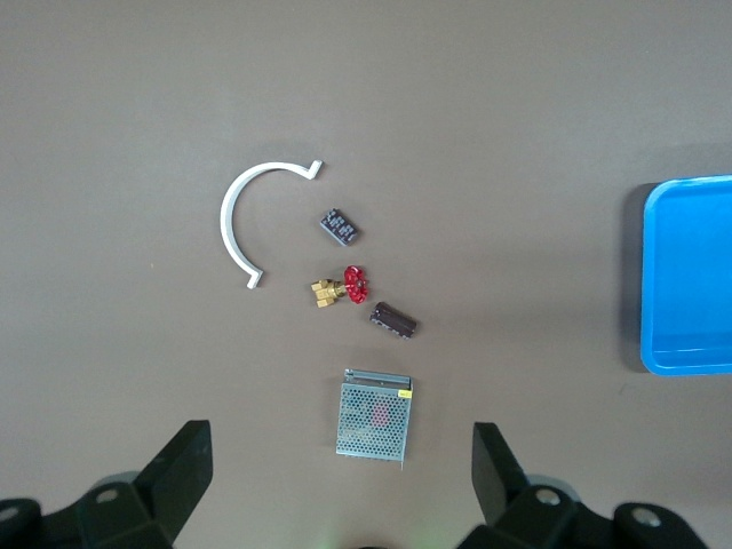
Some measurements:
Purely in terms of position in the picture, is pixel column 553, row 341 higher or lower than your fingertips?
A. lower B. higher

B

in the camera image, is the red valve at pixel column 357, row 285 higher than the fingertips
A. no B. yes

B

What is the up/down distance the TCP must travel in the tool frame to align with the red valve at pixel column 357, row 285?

1.7 centimeters up

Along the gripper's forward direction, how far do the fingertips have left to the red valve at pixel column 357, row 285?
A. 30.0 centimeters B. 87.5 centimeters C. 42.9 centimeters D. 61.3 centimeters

C

